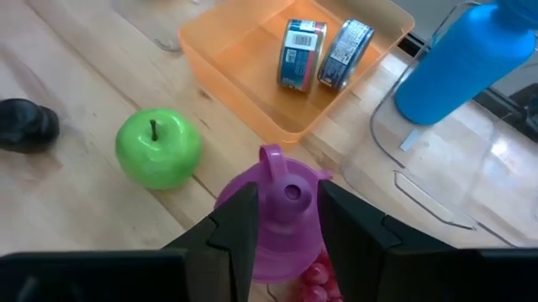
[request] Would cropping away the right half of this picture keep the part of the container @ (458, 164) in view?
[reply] no
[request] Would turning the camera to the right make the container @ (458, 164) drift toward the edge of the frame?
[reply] no
